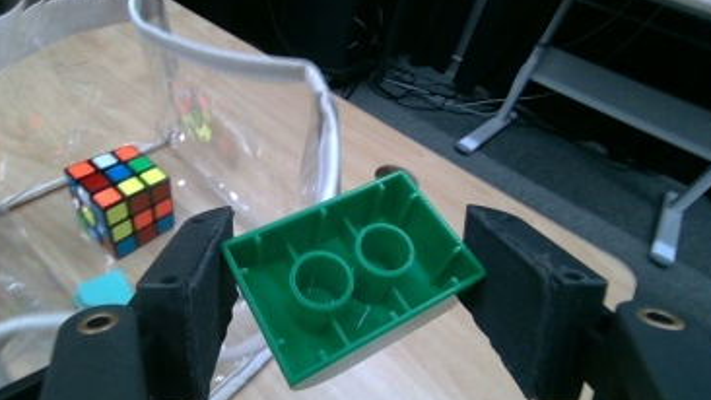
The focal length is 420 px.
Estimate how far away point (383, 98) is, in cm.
194.3
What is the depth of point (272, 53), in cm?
188.6
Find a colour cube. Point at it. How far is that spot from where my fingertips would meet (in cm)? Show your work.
Where the fingertips would meet: pixel (345, 230), depth ≈ 11.2 cm
Colour cube: pixel (117, 181), depth ≈ 31.2 cm
Forward = object depth - fingertip depth = 31.2 - 11.2 = 20.0 cm
Right of the fingertips ≈ -15.3 cm
Down from the fingertips ≈ -2.5 cm
Total distance = sqrt(forward^2 + right^2 + down^2) = sqrt(20.0^2 + (-15.3)^2 + (-2.5)^2) = 25.3 cm
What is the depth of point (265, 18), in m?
1.803
